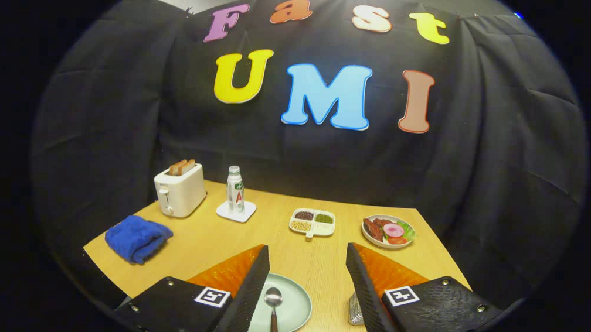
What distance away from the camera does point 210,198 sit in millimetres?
796

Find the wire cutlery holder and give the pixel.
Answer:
[355,310]

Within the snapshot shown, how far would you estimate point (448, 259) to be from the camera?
1.276ft

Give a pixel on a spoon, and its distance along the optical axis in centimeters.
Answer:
(273,312), 27.3 centimeters

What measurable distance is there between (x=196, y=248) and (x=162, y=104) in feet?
3.39

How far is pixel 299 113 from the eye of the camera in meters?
0.77

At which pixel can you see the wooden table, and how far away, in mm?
(207,239), 518 mm

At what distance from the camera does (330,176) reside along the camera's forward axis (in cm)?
80.3

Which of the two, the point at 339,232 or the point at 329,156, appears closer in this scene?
the point at 339,232

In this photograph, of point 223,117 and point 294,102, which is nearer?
point 294,102

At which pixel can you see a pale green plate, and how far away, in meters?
[295, 303], 0.306 meters

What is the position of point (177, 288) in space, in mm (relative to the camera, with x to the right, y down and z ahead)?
(-56, 64, 57)

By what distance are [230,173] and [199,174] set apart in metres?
0.19

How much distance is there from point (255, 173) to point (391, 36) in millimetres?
973

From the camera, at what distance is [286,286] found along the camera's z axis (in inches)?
13.98

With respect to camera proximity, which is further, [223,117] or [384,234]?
[223,117]

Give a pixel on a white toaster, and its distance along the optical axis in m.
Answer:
[179,190], 0.579 m

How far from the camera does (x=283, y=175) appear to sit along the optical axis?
2.802 feet

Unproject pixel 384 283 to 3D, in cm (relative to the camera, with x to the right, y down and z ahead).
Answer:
(4.6, 7.1, 7.4)

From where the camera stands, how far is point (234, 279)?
0.09 m

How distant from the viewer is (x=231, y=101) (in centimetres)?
82.5

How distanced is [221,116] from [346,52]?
65.7 centimetres

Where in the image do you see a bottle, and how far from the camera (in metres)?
(235, 190), 0.643 metres
